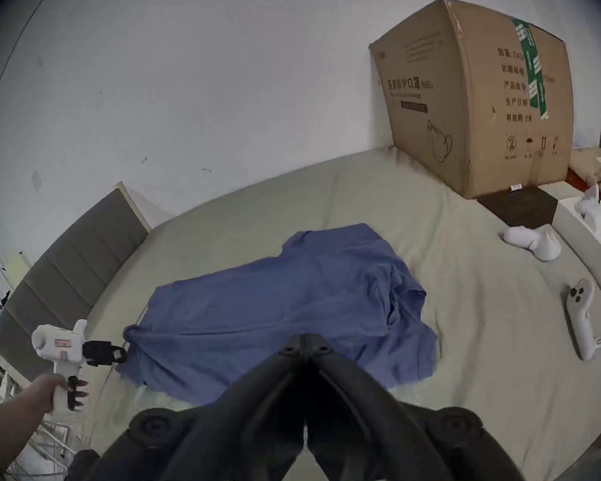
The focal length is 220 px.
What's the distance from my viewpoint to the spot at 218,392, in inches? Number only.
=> 10.3
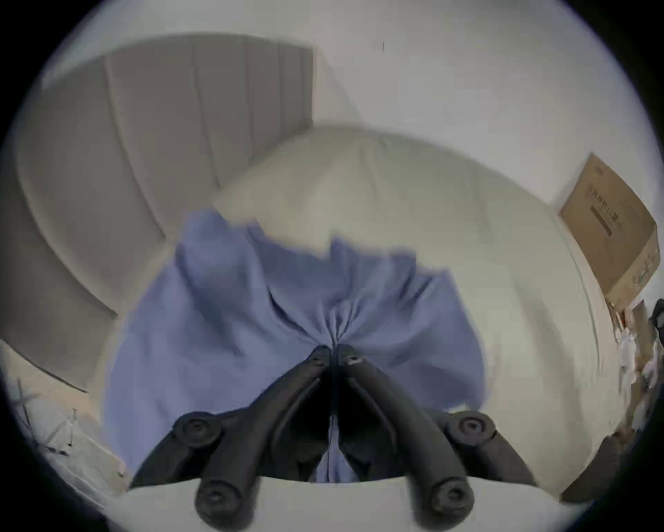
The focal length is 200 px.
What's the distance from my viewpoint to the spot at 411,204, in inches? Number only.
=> 16.2
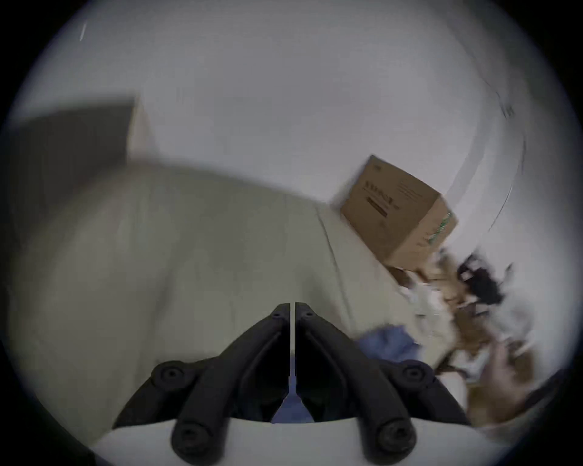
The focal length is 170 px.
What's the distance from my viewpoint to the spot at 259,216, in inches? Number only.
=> 25.2
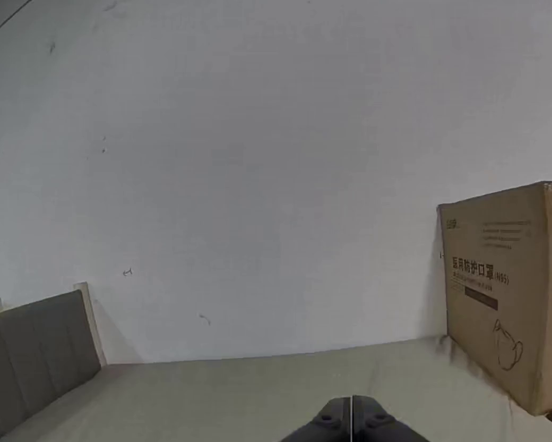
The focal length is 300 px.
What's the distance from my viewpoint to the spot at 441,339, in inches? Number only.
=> 35.3
